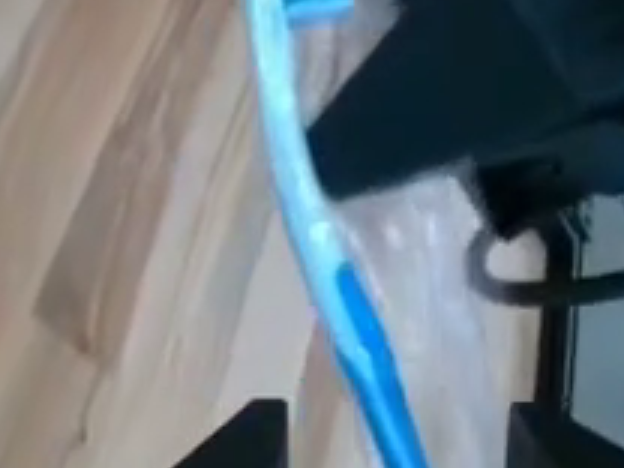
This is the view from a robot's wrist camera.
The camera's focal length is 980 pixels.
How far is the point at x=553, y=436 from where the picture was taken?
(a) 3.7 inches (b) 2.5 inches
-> a
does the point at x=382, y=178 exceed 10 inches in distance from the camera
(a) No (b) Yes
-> a
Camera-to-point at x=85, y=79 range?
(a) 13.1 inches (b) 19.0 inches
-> a
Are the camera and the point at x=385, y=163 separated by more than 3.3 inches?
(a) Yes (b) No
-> a
